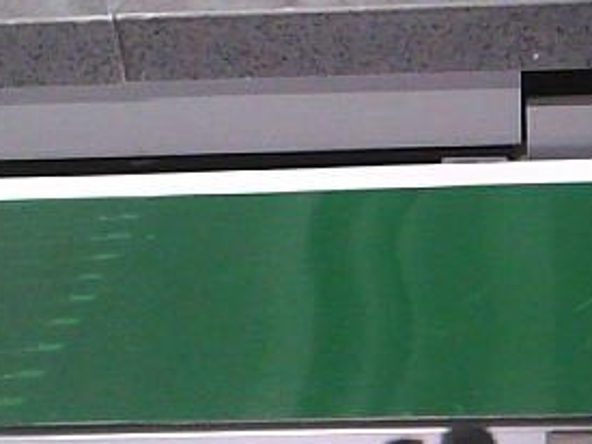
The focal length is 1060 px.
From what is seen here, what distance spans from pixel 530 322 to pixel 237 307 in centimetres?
9.9

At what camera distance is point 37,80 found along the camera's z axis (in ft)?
2.051

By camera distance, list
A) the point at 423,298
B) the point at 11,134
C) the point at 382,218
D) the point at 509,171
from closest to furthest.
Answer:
the point at 423,298 → the point at 382,218 → the point at 509,171 → the point at 11,134

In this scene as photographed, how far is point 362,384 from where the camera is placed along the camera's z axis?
0.318 metres

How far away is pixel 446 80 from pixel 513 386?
0.322m

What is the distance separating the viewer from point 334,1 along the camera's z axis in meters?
0.592

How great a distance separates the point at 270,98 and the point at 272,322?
11.34 inches

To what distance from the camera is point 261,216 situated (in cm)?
42.2

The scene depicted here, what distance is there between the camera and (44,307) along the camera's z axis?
1.246 ft

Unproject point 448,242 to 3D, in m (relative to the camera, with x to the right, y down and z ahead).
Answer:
(0.056, 0.008, 0.387)

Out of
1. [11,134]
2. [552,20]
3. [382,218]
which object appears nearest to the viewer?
[382,218]

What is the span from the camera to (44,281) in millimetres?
397

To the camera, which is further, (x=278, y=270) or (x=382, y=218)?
(x=382, y=218)

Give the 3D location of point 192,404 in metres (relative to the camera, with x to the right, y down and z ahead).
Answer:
(-0.030, 0.054, 0.319)

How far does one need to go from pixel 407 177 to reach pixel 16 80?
0.748ft

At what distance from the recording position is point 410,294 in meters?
0.359

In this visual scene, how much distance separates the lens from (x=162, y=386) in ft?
1.080

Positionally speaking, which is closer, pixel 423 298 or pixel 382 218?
pixel 423 298

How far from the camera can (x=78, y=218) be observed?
1.437 feet

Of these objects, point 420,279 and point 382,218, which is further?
point 382,218

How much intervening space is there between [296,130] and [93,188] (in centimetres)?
12.0

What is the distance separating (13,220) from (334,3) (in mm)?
234

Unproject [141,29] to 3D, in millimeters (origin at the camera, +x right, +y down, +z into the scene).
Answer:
(-84, -106, 602)
